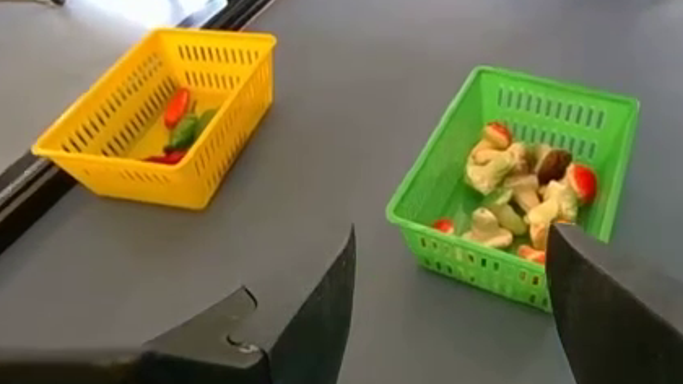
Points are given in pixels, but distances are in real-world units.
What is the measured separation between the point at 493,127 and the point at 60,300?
0.30 m

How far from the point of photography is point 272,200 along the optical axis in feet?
1.26

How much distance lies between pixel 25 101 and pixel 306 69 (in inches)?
77.07

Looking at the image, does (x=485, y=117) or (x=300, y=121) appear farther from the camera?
(x=300, y=121)

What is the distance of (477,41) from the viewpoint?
0.48 meters

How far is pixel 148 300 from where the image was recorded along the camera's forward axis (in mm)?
342

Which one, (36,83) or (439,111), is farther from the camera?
(36,83)

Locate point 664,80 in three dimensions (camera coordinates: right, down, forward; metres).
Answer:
(0.272, -0.093, 0.408)

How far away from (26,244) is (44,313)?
65mm

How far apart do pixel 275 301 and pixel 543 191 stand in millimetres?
295

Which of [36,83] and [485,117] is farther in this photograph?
[36,83]

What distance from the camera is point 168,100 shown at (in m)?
0.47

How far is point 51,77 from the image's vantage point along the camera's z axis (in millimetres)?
2167

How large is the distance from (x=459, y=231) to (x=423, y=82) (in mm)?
171

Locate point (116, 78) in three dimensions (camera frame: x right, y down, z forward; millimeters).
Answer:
(-171, -88, 423)

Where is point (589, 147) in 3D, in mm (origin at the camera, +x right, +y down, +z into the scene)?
(173, -31, 346)

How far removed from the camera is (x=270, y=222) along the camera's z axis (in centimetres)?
37.0

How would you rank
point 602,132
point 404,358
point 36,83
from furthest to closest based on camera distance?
point 36,83
point 602,132
point 404,358

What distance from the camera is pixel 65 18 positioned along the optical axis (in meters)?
2.50

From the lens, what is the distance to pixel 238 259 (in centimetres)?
35.3

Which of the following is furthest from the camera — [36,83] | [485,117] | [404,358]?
[36,83]

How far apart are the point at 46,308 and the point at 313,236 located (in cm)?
16.7

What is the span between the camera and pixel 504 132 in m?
0.36
